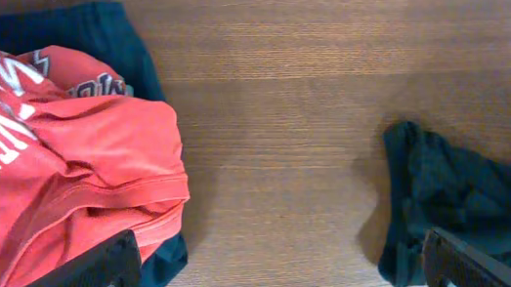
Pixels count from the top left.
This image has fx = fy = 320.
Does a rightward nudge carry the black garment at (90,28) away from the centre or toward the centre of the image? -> toward the centre
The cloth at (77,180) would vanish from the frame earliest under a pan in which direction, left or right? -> right
